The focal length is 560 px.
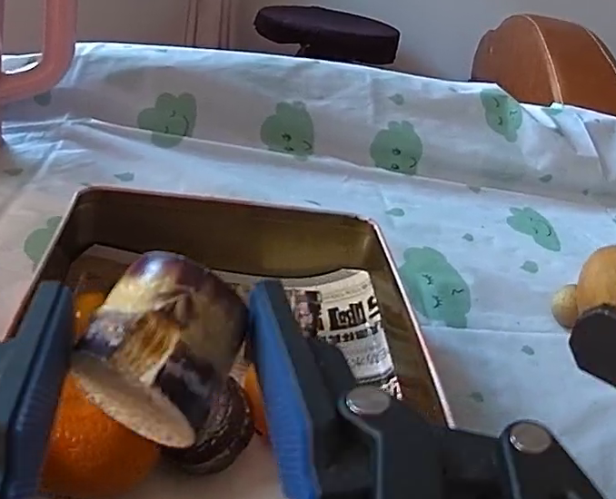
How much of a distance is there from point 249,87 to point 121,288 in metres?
0.355

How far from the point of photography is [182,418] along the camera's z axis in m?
0.103

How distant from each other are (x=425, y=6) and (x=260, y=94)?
88.31 inches

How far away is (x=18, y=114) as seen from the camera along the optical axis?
0.395 m

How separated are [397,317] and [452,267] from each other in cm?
12.2

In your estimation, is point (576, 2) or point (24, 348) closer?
point (24, 348)

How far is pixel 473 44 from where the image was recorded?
94.79 inches

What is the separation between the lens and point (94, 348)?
0.332 ft

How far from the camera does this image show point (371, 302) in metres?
0.268

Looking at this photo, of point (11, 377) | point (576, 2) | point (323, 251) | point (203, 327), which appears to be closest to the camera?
point (11, 377)

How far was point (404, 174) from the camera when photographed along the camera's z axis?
44.8 centimetres

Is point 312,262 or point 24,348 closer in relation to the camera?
point 24,348

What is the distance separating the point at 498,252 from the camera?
0.371 meters

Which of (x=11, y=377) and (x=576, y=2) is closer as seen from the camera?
(x=11, y=377)

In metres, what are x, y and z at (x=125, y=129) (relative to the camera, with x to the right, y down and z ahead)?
(-0.138, -0.091, 0.399)

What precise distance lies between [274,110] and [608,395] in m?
0.324

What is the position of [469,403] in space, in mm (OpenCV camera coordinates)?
(78, 72, 247)

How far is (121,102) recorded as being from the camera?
409 millimetres

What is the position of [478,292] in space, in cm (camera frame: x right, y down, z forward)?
(10.4, 2.8, 32.5)

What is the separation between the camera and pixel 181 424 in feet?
0.346

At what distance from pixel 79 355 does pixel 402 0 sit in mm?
2590

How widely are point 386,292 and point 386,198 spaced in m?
0.172

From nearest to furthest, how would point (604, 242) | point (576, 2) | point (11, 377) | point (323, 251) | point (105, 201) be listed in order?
point (11, 377) < point (105, 201) < point (323, 251) < point (604, 242) < point (576, 2)
